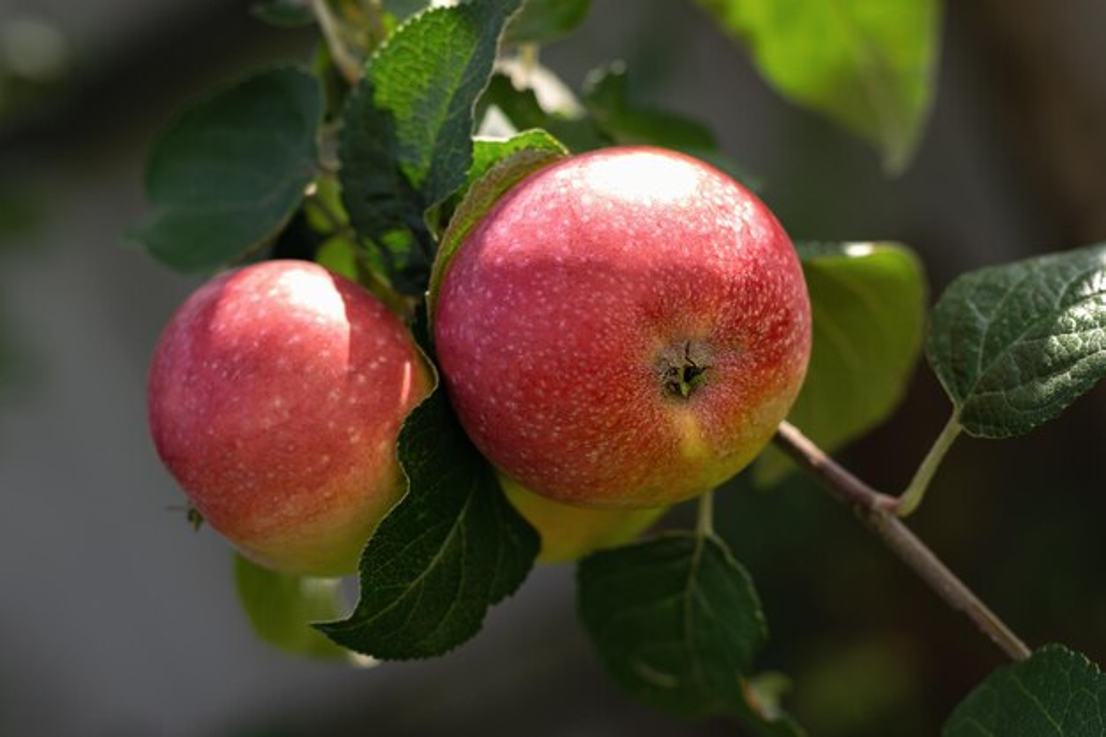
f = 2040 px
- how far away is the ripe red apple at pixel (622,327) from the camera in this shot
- 385 millimeters
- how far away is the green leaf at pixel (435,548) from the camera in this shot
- 408 millimeters
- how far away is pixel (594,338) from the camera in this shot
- 385 millimeters
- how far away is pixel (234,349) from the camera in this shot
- 412 millimeters
